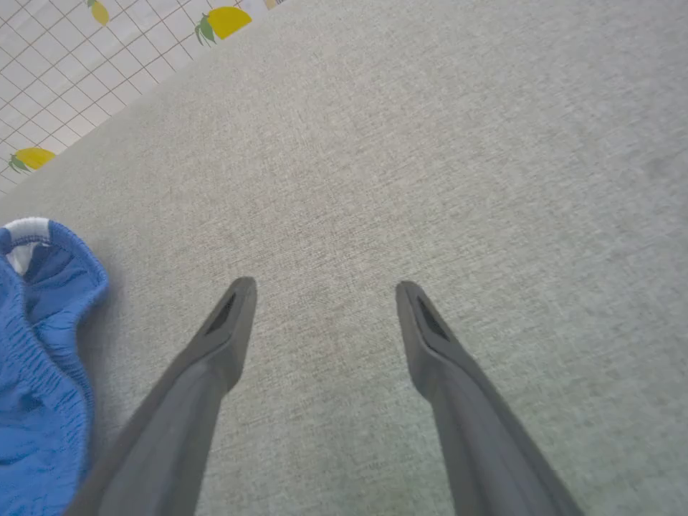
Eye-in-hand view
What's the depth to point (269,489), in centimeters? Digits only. 12.0
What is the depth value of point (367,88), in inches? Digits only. 7.5
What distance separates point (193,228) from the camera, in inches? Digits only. 7.3
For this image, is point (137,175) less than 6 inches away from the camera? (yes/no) no
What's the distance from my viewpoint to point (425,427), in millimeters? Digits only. 113
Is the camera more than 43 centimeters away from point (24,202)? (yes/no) no
